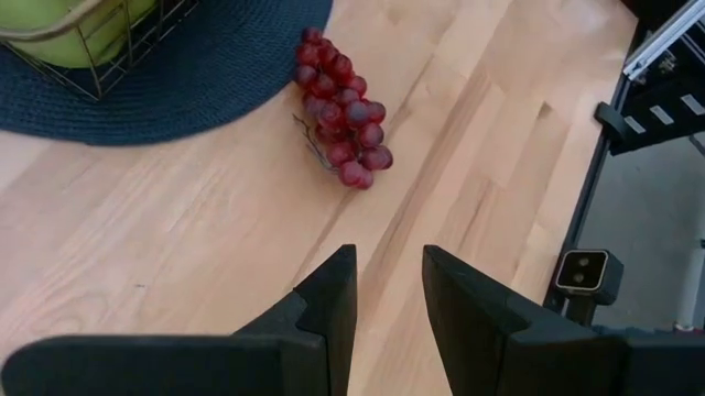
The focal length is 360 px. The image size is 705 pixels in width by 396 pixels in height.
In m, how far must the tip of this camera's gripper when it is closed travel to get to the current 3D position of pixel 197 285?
0.19

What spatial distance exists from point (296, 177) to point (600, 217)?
1.77 meters

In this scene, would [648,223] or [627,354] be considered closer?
[627,354]

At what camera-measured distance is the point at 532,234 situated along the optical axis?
370mm

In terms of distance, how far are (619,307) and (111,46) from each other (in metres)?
1.96

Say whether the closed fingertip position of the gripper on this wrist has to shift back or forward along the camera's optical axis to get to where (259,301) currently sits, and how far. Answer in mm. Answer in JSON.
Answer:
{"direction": "forward", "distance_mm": 153}

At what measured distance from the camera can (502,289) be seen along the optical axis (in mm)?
75

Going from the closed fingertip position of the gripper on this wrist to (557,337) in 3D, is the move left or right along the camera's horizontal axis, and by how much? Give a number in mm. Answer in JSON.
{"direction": "right", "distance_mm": 22}

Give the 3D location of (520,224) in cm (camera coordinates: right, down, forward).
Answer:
(17.0, 2.4, 36.6)

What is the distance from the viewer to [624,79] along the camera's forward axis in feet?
1.57

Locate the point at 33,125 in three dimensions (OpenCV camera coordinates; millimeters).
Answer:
(-210, -49, 230)

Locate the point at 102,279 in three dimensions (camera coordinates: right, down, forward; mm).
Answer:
(-165, 51, 231)

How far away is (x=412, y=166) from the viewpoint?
33.2 cm

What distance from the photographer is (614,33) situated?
48.8 cm

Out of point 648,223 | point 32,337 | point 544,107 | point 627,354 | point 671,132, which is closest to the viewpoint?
point 627,354

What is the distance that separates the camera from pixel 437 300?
89 millimetres

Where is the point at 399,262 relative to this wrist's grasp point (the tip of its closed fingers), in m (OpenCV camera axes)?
(0.028, 0.034, 0.200)

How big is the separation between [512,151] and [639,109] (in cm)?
41.6

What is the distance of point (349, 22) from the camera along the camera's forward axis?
0.34 meters

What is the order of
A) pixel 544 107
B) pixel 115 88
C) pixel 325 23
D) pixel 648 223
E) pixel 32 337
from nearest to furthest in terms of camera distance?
pixel 32 337
pixel 115 88
pixel 325 23
pixel 544 107
pixel 648 223

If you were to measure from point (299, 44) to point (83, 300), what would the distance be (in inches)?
9.87

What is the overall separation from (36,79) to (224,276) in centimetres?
18.1

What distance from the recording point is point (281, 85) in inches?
11.72

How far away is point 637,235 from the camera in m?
1.68

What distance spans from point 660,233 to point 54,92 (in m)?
2.29

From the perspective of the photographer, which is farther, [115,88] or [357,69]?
[357,69]

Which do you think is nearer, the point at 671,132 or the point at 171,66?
the point at 171,66
